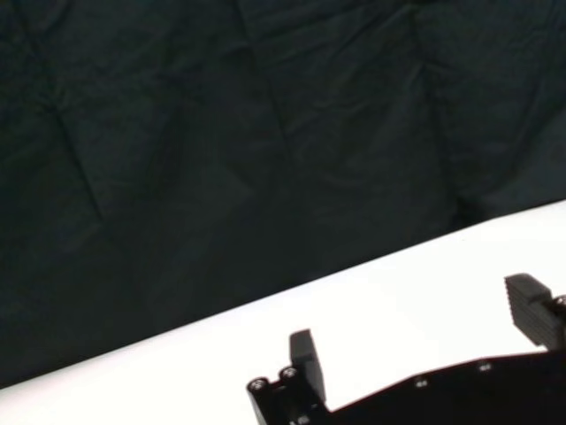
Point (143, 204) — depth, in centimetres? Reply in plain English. Point (143, 204) has a depth from the camera of 54.7 centimetres.
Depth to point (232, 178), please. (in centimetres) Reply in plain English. From the viewpoint of this photo, point (232, 178) is 55.3 centimetres away.
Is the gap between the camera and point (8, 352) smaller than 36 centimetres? No.
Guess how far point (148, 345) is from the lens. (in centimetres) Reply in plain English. From the lens, point (148, 345) is about 58.7 centimetres away.
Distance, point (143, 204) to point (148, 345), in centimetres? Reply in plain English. Point (143, 204) and point (148, 345) are 15.9 centimetres apart.
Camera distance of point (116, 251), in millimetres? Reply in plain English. Looking through the camera, point (116, 251) is about 555 millimetres away.
